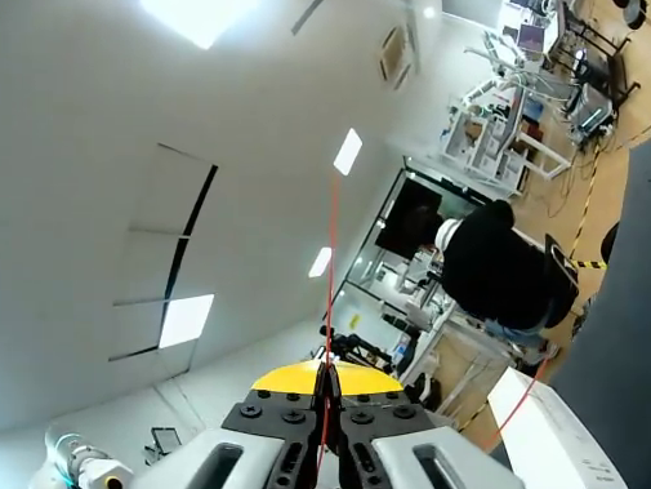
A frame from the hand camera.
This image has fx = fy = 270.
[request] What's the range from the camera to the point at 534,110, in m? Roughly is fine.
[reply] 3.4 metres
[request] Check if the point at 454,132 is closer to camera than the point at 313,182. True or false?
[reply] False
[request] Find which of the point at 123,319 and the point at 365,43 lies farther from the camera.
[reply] The point at 365,43
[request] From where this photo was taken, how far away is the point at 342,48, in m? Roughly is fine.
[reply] 2.3 metres
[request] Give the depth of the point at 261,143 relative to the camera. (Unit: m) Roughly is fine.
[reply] 2.2 metres
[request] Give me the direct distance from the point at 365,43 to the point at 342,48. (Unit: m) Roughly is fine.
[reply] 0.5 metres
